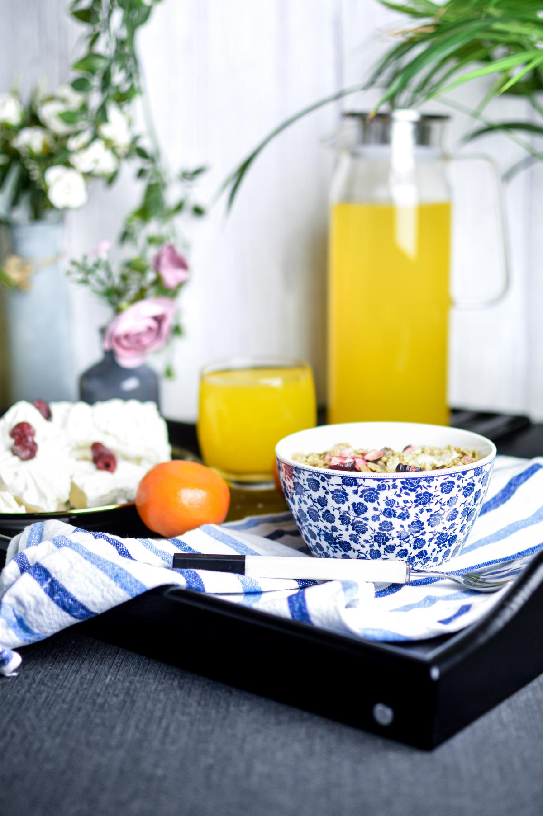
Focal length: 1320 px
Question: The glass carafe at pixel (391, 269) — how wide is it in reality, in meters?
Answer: 0.149 m

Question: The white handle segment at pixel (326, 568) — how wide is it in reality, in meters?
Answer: 0.013 m

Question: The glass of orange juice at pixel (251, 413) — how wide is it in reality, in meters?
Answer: 0.079 m

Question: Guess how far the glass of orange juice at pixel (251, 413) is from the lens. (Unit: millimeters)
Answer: 1025 mm

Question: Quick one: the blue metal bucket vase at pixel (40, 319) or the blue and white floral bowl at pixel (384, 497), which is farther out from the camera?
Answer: The blue metal bucket vase

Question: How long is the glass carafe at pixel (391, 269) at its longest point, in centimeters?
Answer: 26.1 cm

